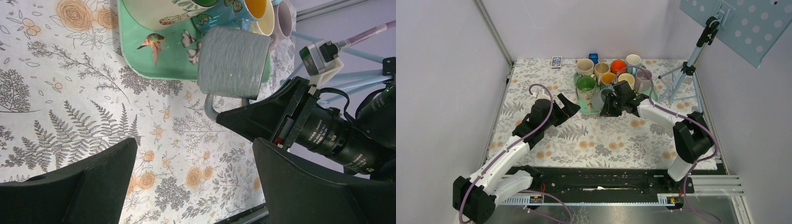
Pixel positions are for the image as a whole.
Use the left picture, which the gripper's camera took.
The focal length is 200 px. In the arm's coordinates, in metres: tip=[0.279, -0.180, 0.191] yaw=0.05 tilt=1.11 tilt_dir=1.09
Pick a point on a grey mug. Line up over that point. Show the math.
Grey mug: at (231, 63)
Spot straight below the gripper: (103, 128)
Error right in the picture ≈ 0.102 m
Error up in the picture ≈ 0.084 m
Picture right, in the arm's axes = (cos(yaw), sin(yaw)) = (cos(0.05), sin(0.05)) = (0.999, 0.050)
Picture up, in the arm's axes = (-sin(yaw), cos(yaw)) = (-0.050, 0.999)
Move = error right * picture right + error up * picture up = 0.102 * (0.999, 0.050) + 0.084 * (-0.050, 0.999) = (0.098, 0.089) m
Goal = tip + move = (0.279, -0.180) + (0.098, 0.089) = (0.377, -0.091) m
Length of the move = sqrt(0.098^2 + 0.089^2) = 0.132 m
Lined up before moving (within 0.02 m)? 0.132 >= 0.02, so no
